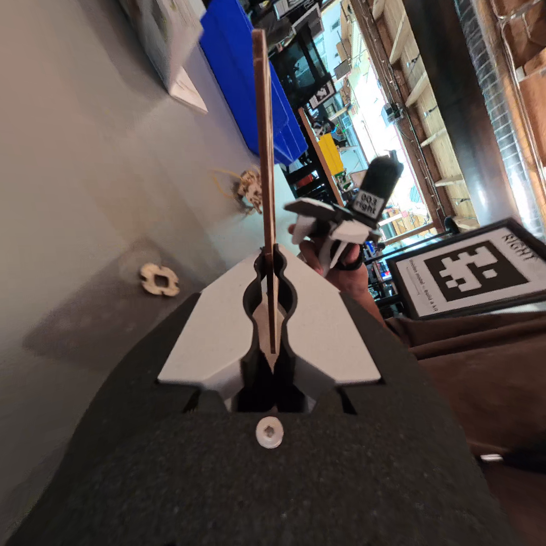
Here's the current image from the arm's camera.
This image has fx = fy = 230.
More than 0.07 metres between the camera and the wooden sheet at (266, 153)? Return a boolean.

true

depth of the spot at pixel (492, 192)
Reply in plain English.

Maybe 3.41 metres.

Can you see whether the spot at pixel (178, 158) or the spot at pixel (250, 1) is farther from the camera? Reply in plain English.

It's the spot at pixel (250, 1).

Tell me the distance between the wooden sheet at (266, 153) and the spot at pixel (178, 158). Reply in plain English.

Roughly 0.20 metres in a straight line.

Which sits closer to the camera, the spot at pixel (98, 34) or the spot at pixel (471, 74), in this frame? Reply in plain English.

It looks like the spot at pixel (98, 34) is nearer.

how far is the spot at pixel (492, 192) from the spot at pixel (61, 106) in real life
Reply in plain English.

roughly 4.83 metres

